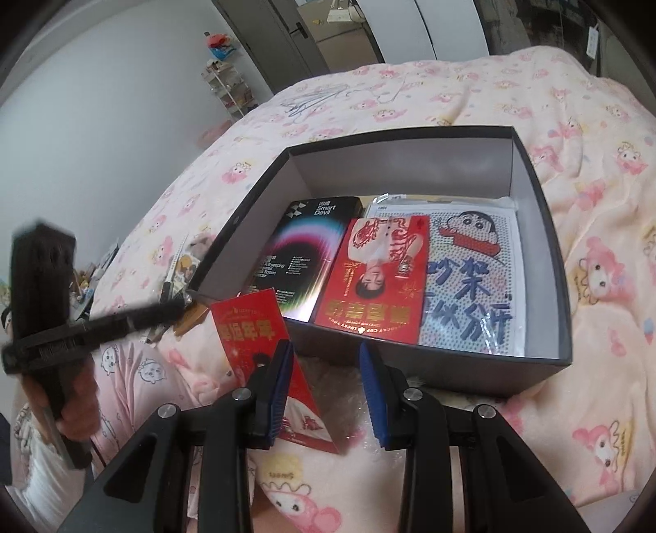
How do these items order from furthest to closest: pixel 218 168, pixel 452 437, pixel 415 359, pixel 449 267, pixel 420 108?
pixel 218 168
pixel 420 108
pixel 449 267
pixel 415 359
pixel 452 437

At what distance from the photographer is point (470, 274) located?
0.189 meters

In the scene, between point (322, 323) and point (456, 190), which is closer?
point (322, 323)

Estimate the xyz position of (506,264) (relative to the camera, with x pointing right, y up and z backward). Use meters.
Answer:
(0.157, 0.013, -0.178)

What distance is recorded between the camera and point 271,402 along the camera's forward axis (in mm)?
74

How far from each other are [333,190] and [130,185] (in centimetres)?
211.5

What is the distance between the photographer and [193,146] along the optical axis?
191.8 cm

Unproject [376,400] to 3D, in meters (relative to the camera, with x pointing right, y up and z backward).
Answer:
(0.019, -0.043, -0.081)

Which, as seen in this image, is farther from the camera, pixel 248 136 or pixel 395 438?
pixel 248 136

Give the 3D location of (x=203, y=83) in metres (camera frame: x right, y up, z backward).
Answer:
(-1.182, 1.930, -1.731)

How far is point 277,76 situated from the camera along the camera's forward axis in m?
2.115

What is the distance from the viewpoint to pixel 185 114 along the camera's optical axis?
1.736m

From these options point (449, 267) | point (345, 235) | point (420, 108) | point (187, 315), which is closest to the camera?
point (449, 267)

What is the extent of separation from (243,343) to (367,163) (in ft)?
0.835

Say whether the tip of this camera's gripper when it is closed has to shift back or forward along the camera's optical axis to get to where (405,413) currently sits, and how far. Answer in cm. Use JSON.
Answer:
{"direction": "back", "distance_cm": 5.7}

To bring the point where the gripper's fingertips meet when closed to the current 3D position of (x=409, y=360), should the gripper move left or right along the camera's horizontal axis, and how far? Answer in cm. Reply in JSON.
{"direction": "right", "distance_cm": 4.9}

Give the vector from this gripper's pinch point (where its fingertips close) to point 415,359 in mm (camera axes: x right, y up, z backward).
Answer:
(51, -9, -2)

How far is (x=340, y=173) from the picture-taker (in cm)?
32.3

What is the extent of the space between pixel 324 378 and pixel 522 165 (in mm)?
279

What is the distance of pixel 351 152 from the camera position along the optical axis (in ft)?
0.948

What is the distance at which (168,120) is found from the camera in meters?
1.631

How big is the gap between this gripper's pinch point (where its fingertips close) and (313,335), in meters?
0.037

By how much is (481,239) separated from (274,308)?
0.621ft

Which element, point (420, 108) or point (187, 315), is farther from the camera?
point (420, 108)

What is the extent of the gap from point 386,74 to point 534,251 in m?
0.957

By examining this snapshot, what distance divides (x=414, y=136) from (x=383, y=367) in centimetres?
25.4

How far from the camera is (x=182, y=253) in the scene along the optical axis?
432 millimetres
